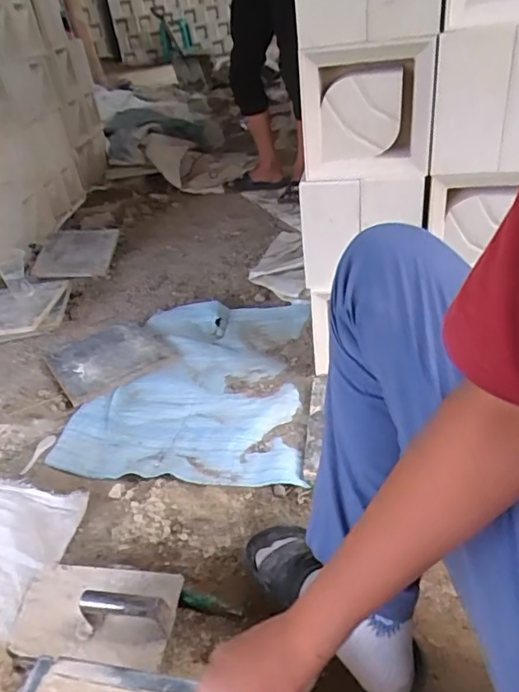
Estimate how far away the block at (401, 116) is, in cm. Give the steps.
Edge pixels: (369, 44), (369, 177)
Physical span: about 22.6 cm
Span in the image = 177 - 44 = 133 px
Focal length: about 550 px
Depth = focal length * physical span / span in the image = 550 * 22.6 / 133 = 93.5 cm
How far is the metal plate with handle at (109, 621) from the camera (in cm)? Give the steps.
Edge pixels: (21, 607), (174, 622)
Physical span: about 21.1 cm
Span in the image = sqrt((174 - 21)^2 + (622 - 607)^2) = 154 px
Depth = focal length * physical span / span in the image = 550 * 21.1 / 154 = 75.4 cm
